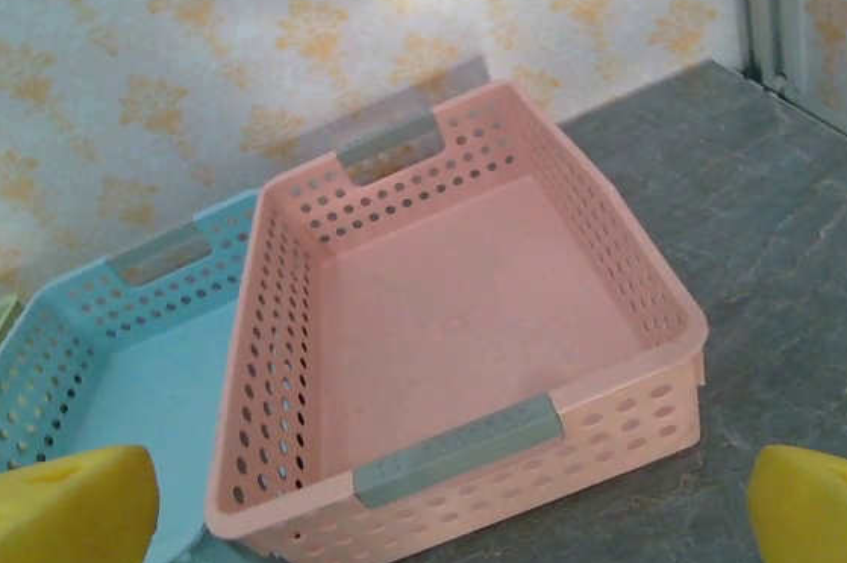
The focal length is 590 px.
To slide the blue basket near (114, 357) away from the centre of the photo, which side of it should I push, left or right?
Right.
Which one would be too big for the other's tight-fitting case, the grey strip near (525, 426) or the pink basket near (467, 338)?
The pink basket.
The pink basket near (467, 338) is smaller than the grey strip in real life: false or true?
False.
